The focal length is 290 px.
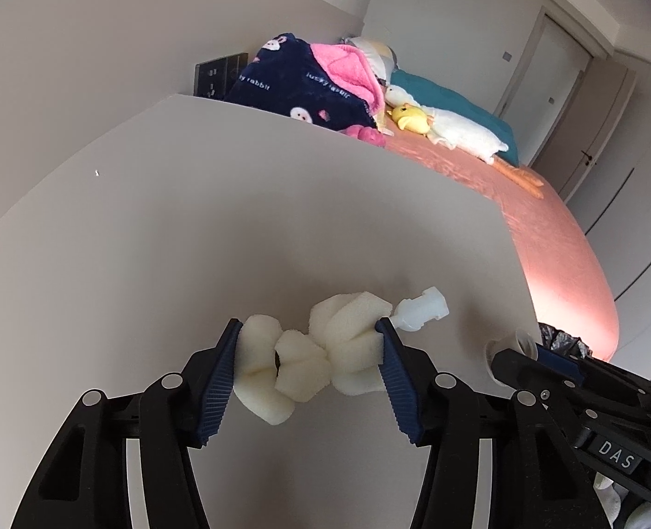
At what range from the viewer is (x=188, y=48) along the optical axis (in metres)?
0.292

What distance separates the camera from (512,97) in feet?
9.345

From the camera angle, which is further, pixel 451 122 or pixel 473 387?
pixel 451 122

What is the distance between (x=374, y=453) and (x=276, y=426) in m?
0.051

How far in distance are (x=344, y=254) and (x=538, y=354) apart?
15.2 cm

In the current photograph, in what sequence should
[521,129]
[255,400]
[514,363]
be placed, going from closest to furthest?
[255,400]
[514,363]
[521,129]

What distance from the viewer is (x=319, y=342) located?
10.8 centimetres

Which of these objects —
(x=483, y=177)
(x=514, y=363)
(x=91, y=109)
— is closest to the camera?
(x=514, y=363)

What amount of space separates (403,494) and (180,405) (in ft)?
0.394

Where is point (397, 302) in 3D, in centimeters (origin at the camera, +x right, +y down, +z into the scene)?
(4.9, 2.5, 18.8)

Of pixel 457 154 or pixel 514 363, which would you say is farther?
pixel 457 154

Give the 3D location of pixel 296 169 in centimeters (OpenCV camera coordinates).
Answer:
(-2.7, -8.9, 25.7)

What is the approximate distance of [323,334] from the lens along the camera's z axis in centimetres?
10.9

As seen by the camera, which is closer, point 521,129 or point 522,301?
point 522,301

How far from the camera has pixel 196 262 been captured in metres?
0.163

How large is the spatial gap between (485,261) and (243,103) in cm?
44.6

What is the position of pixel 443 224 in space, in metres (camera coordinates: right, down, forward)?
(0.118, -0.039, 0.267)

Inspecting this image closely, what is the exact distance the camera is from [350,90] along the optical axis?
444mm

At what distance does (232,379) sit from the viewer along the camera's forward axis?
9.6 cm

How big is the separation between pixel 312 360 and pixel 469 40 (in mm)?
3109

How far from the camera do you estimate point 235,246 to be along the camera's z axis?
0.180m

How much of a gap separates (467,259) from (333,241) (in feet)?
0.430

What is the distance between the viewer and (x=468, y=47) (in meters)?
1.895
